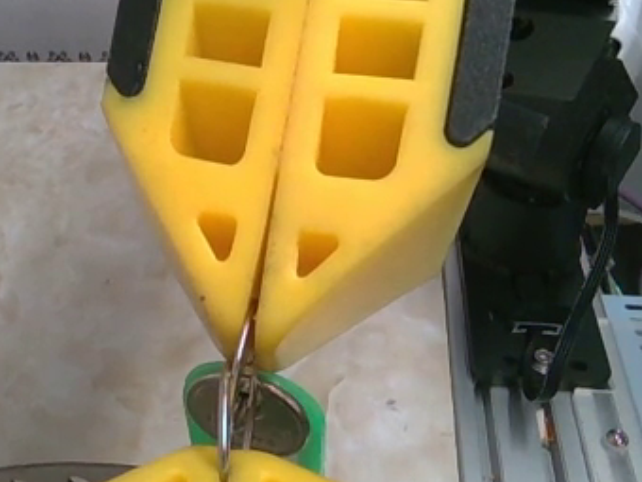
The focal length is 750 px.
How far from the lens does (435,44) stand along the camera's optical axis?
3.77 inches

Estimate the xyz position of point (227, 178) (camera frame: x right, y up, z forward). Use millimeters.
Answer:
(-12, 8, 94)

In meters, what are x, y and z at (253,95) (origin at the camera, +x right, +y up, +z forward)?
(-0.009, 0.019, 0.096)

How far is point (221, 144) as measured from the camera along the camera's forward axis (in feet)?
0.340

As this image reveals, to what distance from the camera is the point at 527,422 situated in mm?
399

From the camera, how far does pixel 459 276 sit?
0.471 meters

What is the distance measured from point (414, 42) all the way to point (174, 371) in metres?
0.346

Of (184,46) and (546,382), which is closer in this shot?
(184,46)

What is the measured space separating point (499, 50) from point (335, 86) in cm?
2.1

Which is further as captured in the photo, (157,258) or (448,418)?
(157,258)

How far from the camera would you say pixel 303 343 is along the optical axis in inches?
3.88

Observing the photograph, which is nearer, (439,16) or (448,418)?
(439,16)

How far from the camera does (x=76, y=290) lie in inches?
18.13

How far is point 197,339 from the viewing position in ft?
1.421

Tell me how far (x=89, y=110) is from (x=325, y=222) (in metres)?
0.573

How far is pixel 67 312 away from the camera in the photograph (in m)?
0.446

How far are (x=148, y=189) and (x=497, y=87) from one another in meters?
0.046
